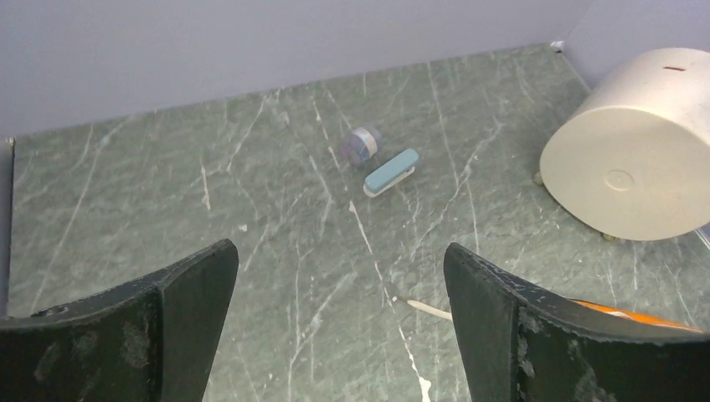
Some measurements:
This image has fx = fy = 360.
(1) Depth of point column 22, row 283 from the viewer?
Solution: Looks like 0.501 m.
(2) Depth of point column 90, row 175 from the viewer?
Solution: Looks like 0.584 m.
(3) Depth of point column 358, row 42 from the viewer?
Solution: Looks like 0.678 m.
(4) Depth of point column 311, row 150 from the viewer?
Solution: Looks like 0.652 m.
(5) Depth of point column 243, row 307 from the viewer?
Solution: Looks like 0.520 m.
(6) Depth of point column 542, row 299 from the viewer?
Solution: Looks like 0.088 m.
